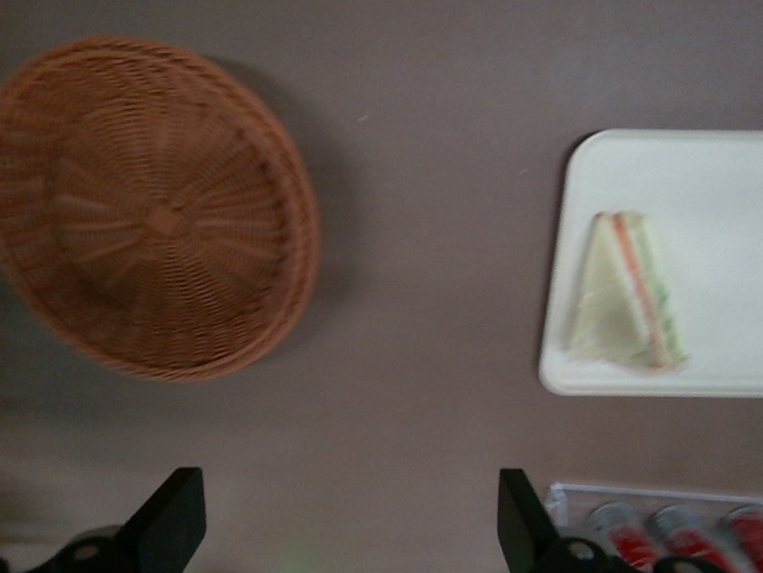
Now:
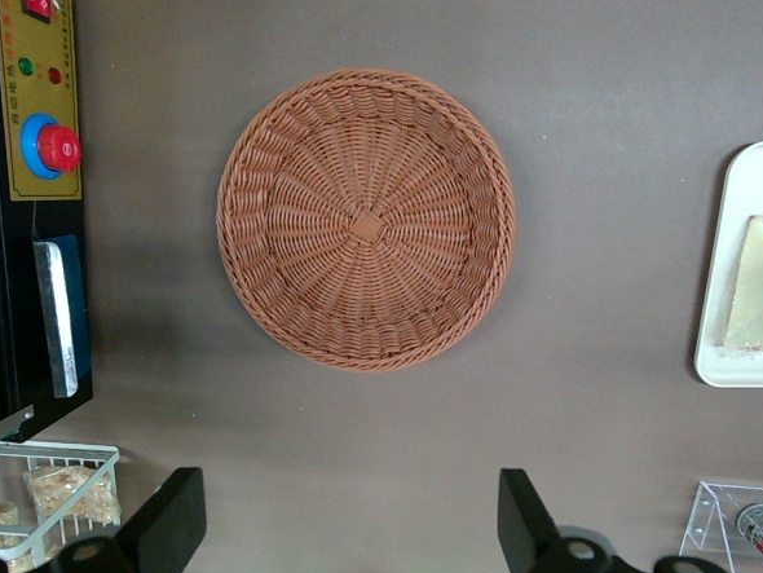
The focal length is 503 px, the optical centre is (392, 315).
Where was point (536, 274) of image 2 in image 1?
[365, 273]
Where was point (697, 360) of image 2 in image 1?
[544, 365]
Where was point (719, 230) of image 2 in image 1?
[563, 229]
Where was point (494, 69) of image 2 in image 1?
[296, 35]
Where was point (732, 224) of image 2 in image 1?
[577, 222]
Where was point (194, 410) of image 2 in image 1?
[12, 413]
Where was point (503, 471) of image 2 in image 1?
on the gripper
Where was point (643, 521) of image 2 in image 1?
hidden
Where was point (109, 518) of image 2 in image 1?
out of view
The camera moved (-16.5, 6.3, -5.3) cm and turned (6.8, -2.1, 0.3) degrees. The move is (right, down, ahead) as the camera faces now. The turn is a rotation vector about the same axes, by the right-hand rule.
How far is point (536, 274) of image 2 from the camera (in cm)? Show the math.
Match in image 1: (365, 273)
Lens distortion: small
Corrected for the turn = (365, 273) rotated by (-6.8, 2.1, -0.3) degrees = (383, 333)
Parallax in x = 383 - 536 = -153 px
Pixels from centre = 383 - 392 = -9 px
Depth = (focal length * move right - pixels from centre * move ahead) / parallax = (503 * (-16.5) - (-9) * (-5.3)) / (-153) = (-8299.5 - 47.7) / (-153) = -8347.2 / (-153) = 54.6 cm
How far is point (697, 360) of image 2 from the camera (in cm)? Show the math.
Match in image 1: (544, 365)
Lens distortion: small
Corrected for the turn = (544, 365) rotated by (-6.8, 2.1, -0.3) degrees = (568, 426)
Parallax in x = 568 - 697 = -129 px
Pixels from centre = 568 - 392 = 176 px
Depth = (focal length * move right - pixels from centre * move ahead) / parallax = (503 * (-16.5) - 176 * (-5.3)) / (-129) = (-8299.5 - (-932.8)) / (-129) = -7366.7 / (-129) = 57.1 cm
